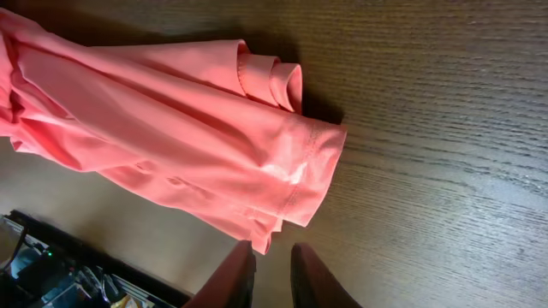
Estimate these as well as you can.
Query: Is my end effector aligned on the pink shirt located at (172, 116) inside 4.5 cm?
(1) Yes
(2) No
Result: 2
